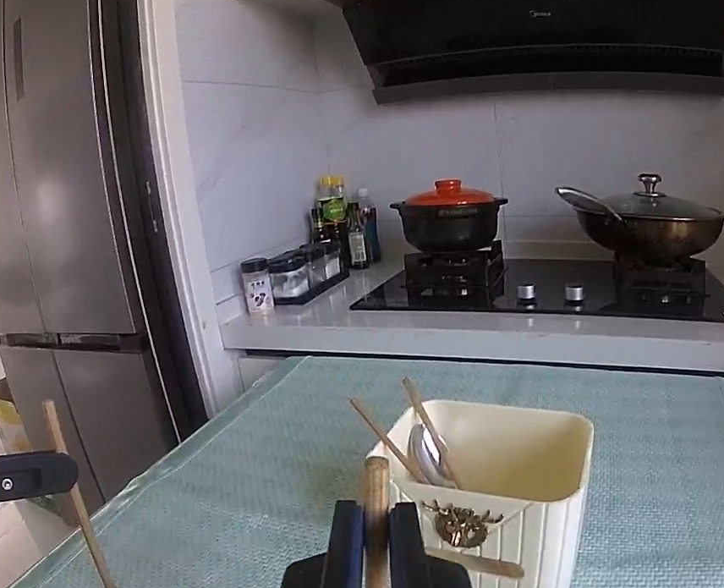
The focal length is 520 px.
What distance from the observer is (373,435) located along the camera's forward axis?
64.3cm

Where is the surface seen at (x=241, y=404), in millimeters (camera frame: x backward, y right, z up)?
(-781, -188, -169)

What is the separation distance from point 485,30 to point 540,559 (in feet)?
3.555

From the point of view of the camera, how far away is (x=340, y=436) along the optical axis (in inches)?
25.73

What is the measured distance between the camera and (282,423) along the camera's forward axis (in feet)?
2.307

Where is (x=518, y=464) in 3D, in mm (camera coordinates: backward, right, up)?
(-420, 136, -145)

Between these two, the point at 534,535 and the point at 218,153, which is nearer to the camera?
the point at 534,535

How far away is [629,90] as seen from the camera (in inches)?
42.50

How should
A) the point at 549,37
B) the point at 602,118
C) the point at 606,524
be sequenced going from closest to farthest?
1. the point at 606,524
2. the point at 549,37
3. the point at 602,118

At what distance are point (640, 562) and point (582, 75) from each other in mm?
1037

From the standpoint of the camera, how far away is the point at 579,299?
85.3 cm

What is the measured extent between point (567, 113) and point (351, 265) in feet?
2.220

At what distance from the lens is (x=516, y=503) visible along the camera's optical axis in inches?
11.84

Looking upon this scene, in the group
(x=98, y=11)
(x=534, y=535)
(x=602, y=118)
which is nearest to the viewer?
(x=534, y=535)

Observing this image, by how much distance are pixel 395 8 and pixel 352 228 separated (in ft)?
1.883

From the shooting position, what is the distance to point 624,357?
2.332 feet

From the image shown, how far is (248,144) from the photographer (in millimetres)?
1108

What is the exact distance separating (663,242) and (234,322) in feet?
2.723

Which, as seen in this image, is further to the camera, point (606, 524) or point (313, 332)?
point (313, 332)

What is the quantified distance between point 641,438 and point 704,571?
0.768ft

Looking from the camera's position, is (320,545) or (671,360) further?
(671,360)

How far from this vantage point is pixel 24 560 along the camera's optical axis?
1598 millimetres

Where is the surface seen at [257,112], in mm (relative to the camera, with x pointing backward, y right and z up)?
(-1134, -238, 424)
